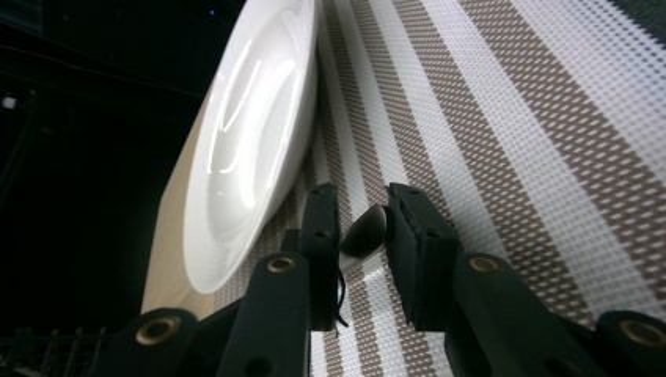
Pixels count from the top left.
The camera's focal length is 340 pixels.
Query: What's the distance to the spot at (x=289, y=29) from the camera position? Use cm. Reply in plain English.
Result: The spot at (x=289, y=29) sits 21.8 centimetres from the camera.
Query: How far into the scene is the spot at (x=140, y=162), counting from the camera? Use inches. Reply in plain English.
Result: The depth of the spot at (x=140, y=162) is 65.9 inches.
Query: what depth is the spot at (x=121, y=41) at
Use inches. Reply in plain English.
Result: The estimated depth of the spot at (x=121, y=41) from the camera is 70.4 inches.
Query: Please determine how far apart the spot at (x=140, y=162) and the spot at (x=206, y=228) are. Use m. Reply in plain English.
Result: Between the spot at (x=140, y=162) and the spot at (x=206, y=228), the distance is 1.669 metres.
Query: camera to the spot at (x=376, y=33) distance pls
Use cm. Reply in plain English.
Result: Measured from the camera, the spot at (x=376, y=33) is 16.4 centimetres away.
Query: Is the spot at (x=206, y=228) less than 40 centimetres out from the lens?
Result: Yes
